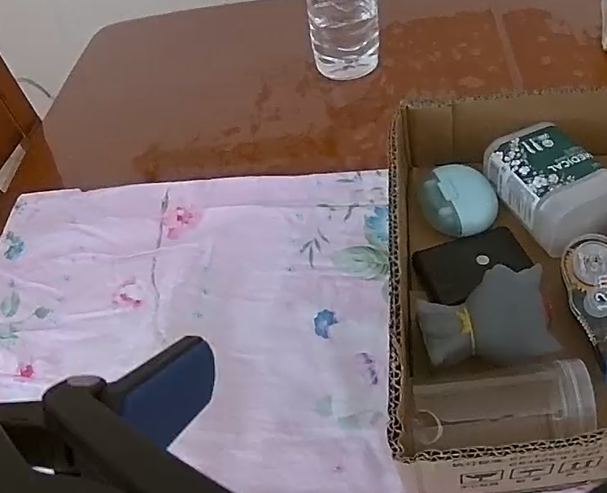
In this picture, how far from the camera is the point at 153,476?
I'd say 7.3 cm.
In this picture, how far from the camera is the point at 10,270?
I'd say 46.2 cm.
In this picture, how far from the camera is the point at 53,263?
I'd say 45.6 cm.
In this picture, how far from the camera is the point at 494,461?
I'd say 24.3 cm.
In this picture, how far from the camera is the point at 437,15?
I'd say 58.4 cm.
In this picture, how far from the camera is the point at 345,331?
I'd say 37.7 cm.
